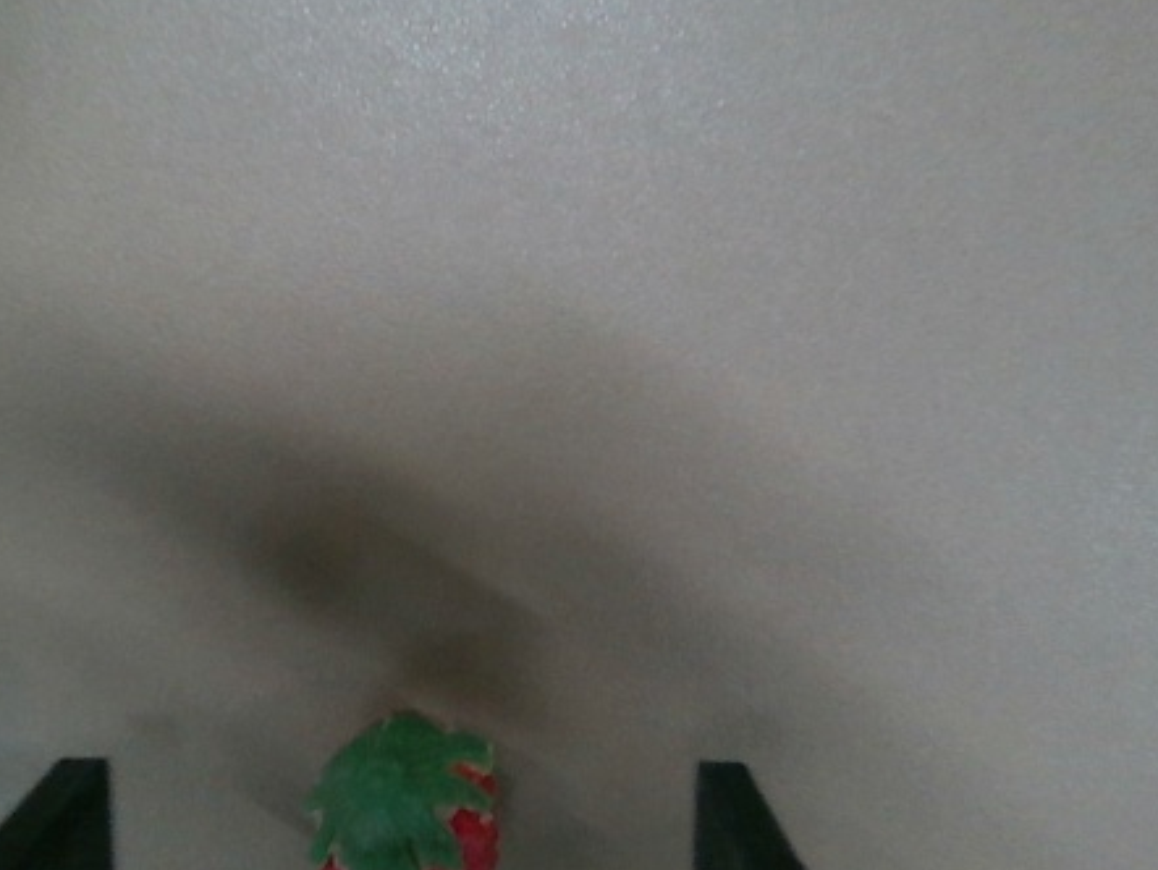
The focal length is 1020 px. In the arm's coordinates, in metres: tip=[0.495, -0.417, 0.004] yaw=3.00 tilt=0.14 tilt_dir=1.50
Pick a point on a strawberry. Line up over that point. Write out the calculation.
Strawberry: at (399, 803)
Spot straight below the gripper: (405, 785)
Error right in the picture ≈ 0.000 m
Error up in the picture ≈ 0.002 m
Picture right, in the arm's axes = (cos(yaw), sin(yaw)) = (cos(3.00), sin(3.00)) = (-0.990, 0.141)
Picture up, in the arm's axes = (-sin(yaw), cos(yaw)) = (-0.141, -0.990)
Move = error right × picture right + error up × picture up = 0.000 × (-0.990, 0.141) + 0.002 × (-0.141, -0.990) = (0.000, -0.002) m
Target = tip + move = (0.495, -0.417) + (0.000, -0.002) = (0.495, -0.419) m
Distance to move = √(0.000² + (-0.002)²) = 0.002 m
Already lined up (within 0.02 m)? 0.002 < 0.02, so yes
